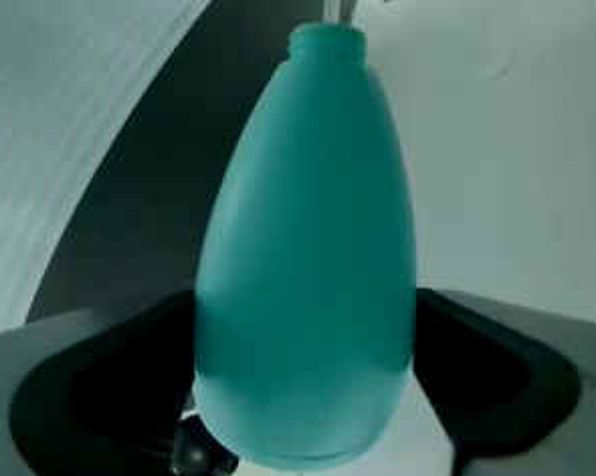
Input: From the bottle at (304, 257), how far is the surface at (447, 267), in inches? A rough figure will do.
Output: 9
Input: Length of the straight line joining the surface at (475, 35) and the surface at (269, 144), in inches? A rough figure will do.
Output: 15
Input: Depth check: which is nearer the camera, the surface at (247, 311) or the surface at (447, 267)?
Output: surface at (247, 311)
Input: i need the depth for the bottle at (304, 257)
I need it in inches. A rough figure will do.
Output: 3
Input: What's the difference between how far the surface at (475, 35) is and how far the surface at (269, 144) is from the camera, in inches? A rough figure will do.
Output: 8
